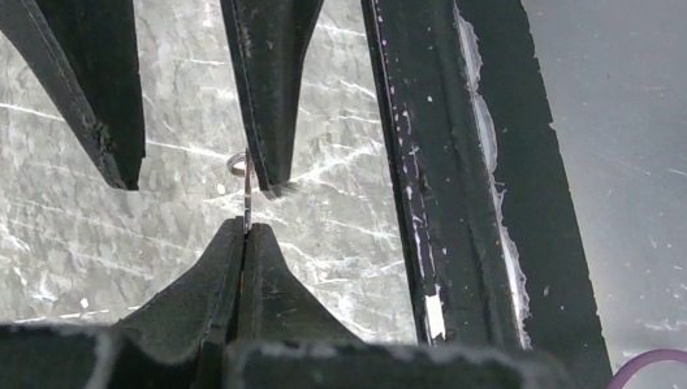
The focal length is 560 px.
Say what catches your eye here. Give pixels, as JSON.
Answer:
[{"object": "key", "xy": [245, 194]}]

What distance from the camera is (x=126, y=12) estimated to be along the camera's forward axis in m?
0.120

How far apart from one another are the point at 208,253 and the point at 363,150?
339mm

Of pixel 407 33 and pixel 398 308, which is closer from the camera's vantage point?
pixel 398 308

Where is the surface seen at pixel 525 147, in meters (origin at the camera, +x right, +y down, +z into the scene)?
(0.135, -0.036, 0.441)

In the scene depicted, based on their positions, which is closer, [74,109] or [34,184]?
[74,109]

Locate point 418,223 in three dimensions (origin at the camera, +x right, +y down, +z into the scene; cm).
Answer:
(5.5, 2.1, 43.8)

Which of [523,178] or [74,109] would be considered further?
[523,178]

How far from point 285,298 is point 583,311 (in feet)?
1.251

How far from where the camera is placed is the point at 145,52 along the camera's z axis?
1.512 feet

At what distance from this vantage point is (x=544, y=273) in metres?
0.428

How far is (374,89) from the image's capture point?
0.454 m

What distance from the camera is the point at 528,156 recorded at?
0.441m

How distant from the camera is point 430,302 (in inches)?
16.89

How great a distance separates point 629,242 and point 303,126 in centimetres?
25.3

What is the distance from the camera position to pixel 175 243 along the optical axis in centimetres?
43.8

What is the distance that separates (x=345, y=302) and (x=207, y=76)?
21.5 centimetres

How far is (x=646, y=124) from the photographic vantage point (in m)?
0.444
